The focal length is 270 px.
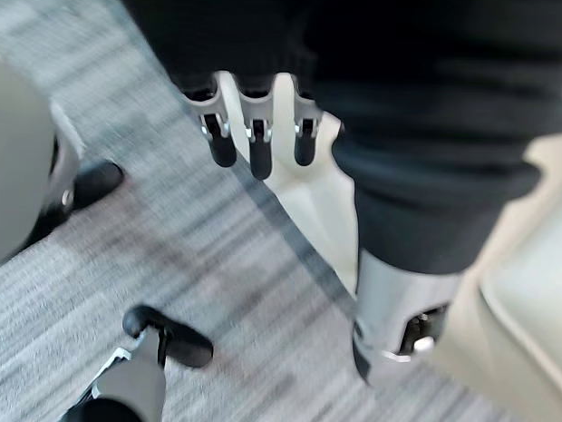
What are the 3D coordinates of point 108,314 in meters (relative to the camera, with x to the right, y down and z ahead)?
(-0.339, 0.203, 0.543)

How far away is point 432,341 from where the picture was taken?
83mm

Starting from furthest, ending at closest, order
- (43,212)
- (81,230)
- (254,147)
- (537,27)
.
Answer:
(81,230) → (43,212) → (254,147) → (537,27)

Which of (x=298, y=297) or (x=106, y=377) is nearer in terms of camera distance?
(x=106, y=377)

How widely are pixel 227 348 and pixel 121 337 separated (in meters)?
0.206

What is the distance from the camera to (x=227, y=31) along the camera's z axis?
52 millimetres

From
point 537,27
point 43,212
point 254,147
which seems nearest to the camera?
point 537,27

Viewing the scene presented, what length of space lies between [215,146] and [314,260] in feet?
1.654

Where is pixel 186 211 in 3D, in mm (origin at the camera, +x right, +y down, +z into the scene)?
(-203, 2, 595)

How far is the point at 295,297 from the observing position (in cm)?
61.5

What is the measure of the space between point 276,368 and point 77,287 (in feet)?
1.426

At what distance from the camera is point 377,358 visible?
0.308 feet

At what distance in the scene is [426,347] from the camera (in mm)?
83

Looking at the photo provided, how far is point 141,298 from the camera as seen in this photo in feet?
1.823

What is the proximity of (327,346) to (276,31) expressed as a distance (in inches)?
26.33

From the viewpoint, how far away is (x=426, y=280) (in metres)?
0.066

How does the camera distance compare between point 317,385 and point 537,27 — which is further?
point 317,385

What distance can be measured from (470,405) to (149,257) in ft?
2.887

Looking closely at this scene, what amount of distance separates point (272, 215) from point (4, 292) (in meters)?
0.532

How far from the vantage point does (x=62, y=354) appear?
1.724ft

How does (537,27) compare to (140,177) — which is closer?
(537,27)

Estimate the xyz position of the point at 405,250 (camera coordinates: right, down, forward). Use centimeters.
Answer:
(2.9, 0.9, 6.3)

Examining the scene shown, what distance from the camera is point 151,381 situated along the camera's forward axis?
1.094 feet
